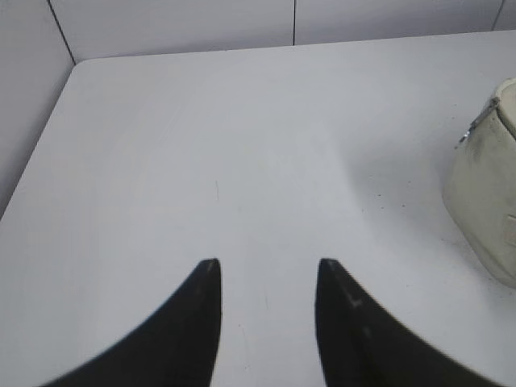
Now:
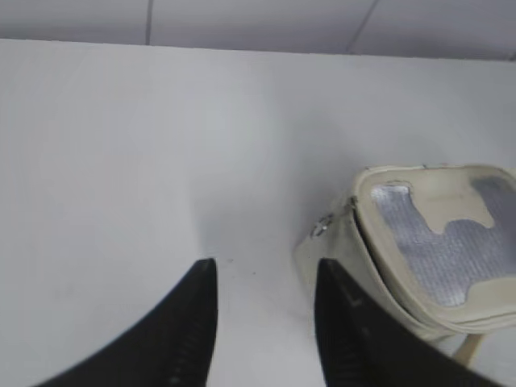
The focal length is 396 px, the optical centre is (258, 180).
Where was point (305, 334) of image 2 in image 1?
[459, 256]
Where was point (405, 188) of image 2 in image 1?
out of view
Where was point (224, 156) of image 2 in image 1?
[365, 118]
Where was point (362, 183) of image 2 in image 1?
[504, 88]
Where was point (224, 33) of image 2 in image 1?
[360, 29]
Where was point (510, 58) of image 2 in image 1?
out of view
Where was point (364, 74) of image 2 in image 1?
[511, 42]
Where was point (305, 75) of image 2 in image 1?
[444, 49]
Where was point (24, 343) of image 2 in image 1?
[212, 243]
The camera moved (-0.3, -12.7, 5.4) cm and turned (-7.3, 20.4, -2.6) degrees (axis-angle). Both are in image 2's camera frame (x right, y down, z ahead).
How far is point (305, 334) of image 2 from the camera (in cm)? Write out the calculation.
Same point in image 1: (459, 256)
Lens distortion: small
With the camera's turn undone = (459, 256) rotated by (7.3, -20.4, 2.6) degrees = (299, 204)
Disparity in y = 204 - 334 = -130 px
Pixels from centre = 204 - 180 = 24 px
Depth = (focal length * move down - pixels from centre * move ahead) / disparity = (396 * (-12.7) - 24 * 5.4) / (-130) = (-5029.2 - 129.6) / (-130) = -5158.8 / (-130) = 39.7 cm
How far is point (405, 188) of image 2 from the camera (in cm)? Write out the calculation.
Same point in image 1: out of view, so can't triangulate
Depth: about 35.4 cm
